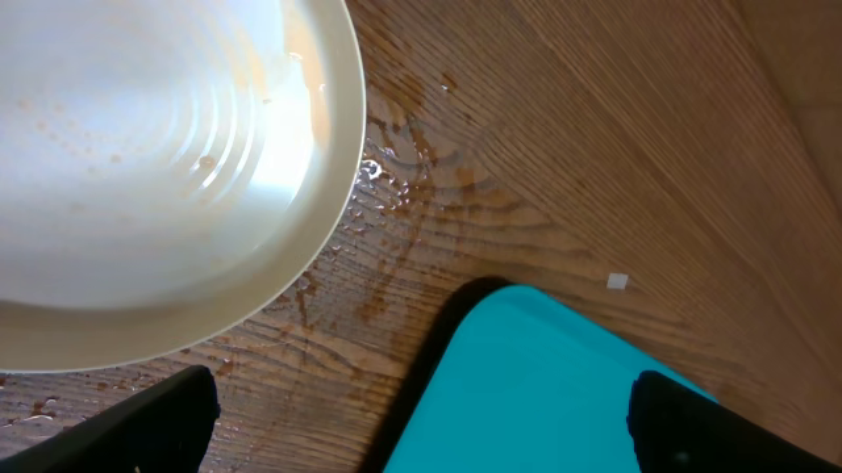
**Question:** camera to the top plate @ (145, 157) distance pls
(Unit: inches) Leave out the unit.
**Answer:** 6.5

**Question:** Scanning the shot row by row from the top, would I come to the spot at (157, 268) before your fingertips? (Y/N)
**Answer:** Y.

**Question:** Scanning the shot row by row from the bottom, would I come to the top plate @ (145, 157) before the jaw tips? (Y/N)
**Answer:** N.

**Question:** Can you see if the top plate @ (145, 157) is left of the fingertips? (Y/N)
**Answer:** Y.

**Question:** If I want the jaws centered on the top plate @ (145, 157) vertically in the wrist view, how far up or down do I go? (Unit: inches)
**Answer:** up: 1.1

